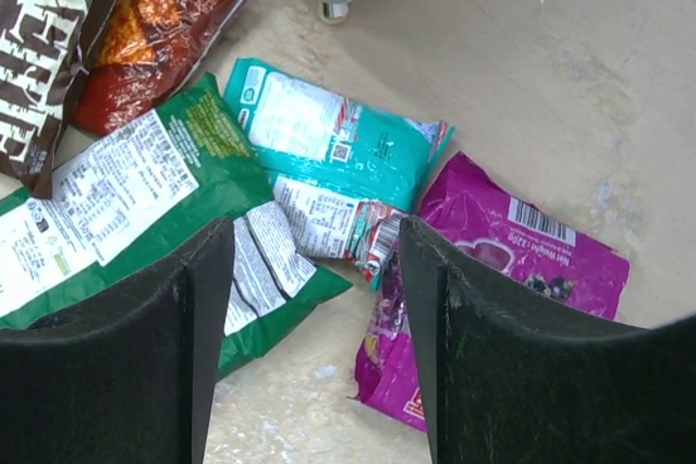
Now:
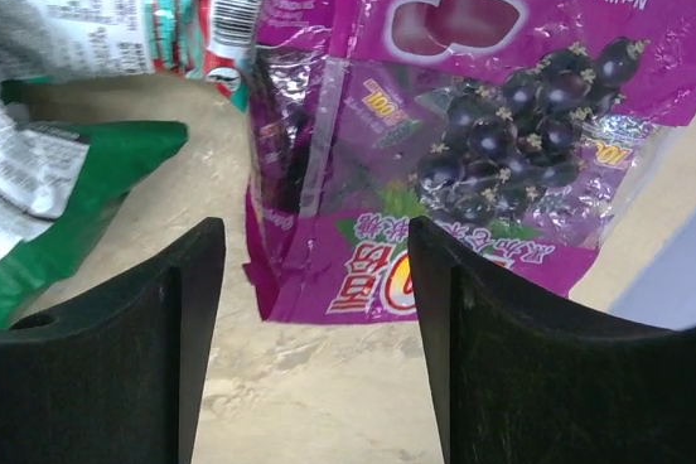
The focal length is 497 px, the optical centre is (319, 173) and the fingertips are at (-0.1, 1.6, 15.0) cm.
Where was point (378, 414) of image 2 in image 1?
out of view
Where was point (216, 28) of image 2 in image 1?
[376, 242]
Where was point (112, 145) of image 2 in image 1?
[323, 276]
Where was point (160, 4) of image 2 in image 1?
[358, 226]
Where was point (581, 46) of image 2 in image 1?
[541, 276]
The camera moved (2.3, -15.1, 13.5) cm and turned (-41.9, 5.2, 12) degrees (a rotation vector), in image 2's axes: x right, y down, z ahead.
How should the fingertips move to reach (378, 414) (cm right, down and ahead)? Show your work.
Match in image 1: out of view, so can't triangulate
Depth by eye ≈ 30.5 cm
Right of the camera = (x - centre x) * depth / focal length = (378 - 319) * 30.5 / 497 = 3.6 cm
Down from the camera = (y - centre y) * depth / focal length = (414 - 173) * 30.5 / 497 = 14.8 cm
From the fingertips = (right, down, depth) - fingertips = (3.6, 14.8, 30.5) - (-0.1, 1.6, 15.0) = (3.7, 13.2, 15.5) cm
Between the fingers? no
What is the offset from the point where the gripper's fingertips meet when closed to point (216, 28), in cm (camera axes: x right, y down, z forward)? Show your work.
Match in image 1: (376, 242)
Lens distortion: small
Corrected for the turn = (376, 242) rotated by (41.9, -5.2, -12) degrees = (306, -170)
Shift in y = -170 - 28 = -198 px
Pixels from centre = -170 - 173 = -343 px
Depth = (focal length * move down - pixels from centre * move ahead) / shift = (497 * (-15.1) - (-343) * 13.5) / (-198) = (-7504.7 - (-4630.5)) / (-198) = -2874.2 / (-198) = 14.5 cm
Right of the camera = (x - centre x) * depth / focal length = (216 - 319) * 14.5 / 497 = -3.0 cm
Down from the camera = (y - centre y) * depth / focal length = (28 - 173) * 14.5 / 497 = -4.2 cm
From the fingertips = (right, down, depth) - fingertips = (-3.0, -4.2, 14.5) - (-0.1, 1.6, 15.0) = (-2.9, -5.8, -0.5) cm
Between the fingers? no
